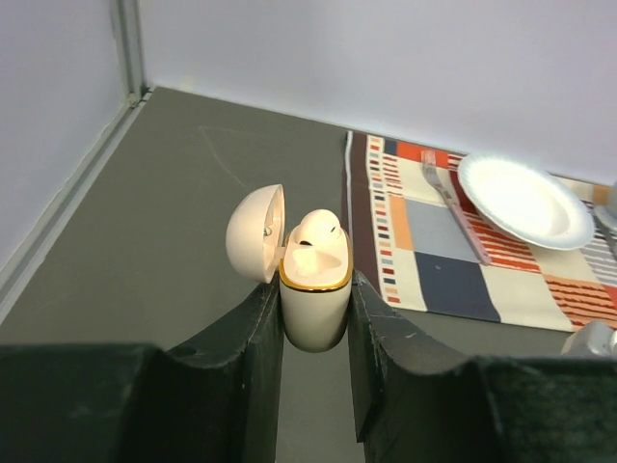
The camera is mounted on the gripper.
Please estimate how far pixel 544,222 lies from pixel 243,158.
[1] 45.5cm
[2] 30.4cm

1

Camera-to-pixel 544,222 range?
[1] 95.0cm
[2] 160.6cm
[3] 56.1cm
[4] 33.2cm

3

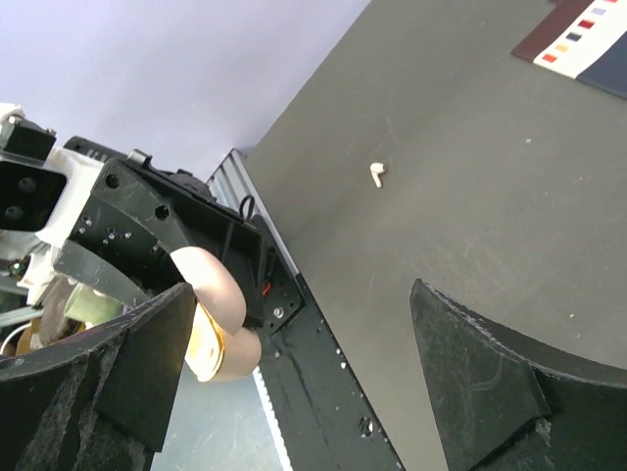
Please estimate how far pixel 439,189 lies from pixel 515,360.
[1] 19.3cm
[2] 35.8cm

2

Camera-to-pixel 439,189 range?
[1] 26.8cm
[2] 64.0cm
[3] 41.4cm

3

